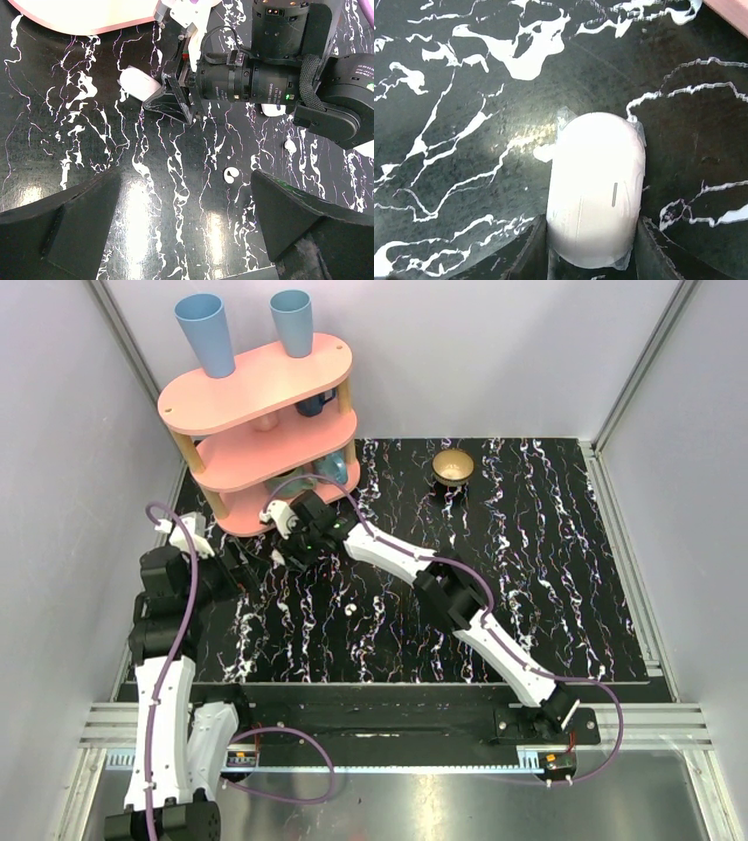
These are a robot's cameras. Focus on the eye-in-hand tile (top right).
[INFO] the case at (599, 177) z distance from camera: 13.1 centimetres
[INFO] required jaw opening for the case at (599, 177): 3.9 centimetres
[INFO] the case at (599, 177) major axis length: 6.7 centimetres
